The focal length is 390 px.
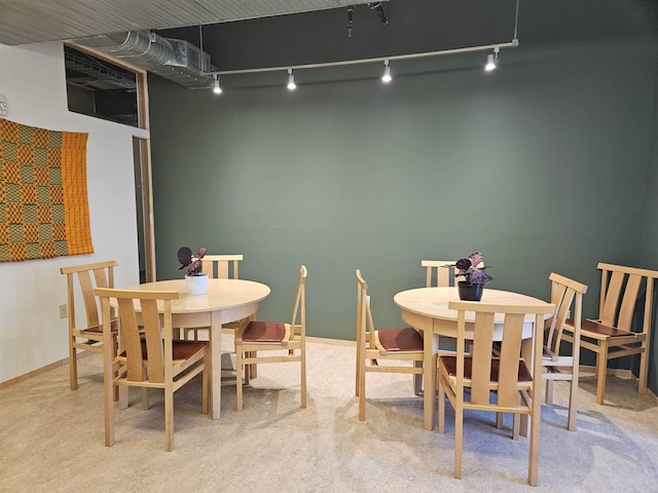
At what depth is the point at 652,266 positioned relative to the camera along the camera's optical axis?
116 inches

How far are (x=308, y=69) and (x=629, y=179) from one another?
296 cm

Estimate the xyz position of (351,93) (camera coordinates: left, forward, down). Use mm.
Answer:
(-212, 3727, -1465)

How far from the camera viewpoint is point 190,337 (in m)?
4.11

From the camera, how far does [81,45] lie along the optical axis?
10.5ft

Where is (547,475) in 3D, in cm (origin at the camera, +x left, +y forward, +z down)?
(-112, 200, 118)

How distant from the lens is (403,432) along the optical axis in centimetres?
237

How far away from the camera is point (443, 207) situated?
3.56 meters

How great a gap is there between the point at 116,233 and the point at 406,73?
3240 mm

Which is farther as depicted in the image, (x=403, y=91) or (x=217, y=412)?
(x=403, y=91)

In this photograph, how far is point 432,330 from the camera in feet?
7.75

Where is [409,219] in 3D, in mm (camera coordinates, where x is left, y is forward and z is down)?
(-762, 3664, -257)

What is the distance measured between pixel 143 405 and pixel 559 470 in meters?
2.54

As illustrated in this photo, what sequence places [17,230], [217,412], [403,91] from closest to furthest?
1. [217,412]
2. [17,230]
3. [403,91]

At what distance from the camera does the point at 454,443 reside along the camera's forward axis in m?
2.13

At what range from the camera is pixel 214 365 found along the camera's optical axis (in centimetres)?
251

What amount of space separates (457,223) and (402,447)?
6.68 ft

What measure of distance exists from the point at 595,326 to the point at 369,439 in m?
2.00

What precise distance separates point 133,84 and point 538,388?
4657mm

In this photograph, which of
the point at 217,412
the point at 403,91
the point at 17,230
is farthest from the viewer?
the point at 403,91

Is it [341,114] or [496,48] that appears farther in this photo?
[341,114]

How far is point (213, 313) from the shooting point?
2426 mm
